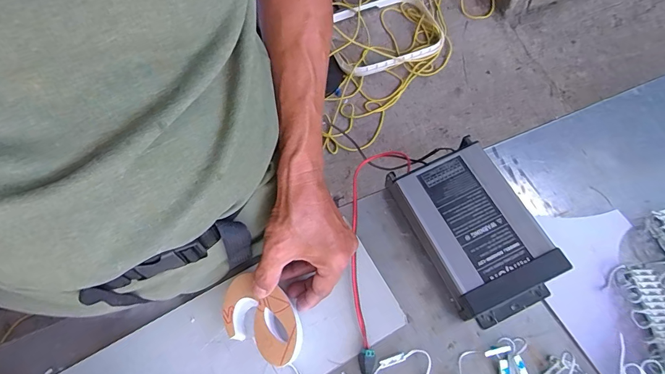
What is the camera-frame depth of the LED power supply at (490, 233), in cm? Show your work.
Opposite edges: (439, 157), (524, 309)
Physical size across the view ≈ 19.2 cm
Size in the image = √((524 - 439)² + (309 - 157)²) = 174 px
Focal length ≈ 380 px
Depth = focal length · physical size / size in the image = 380 · 19.2 / 174 = 41.9 cm
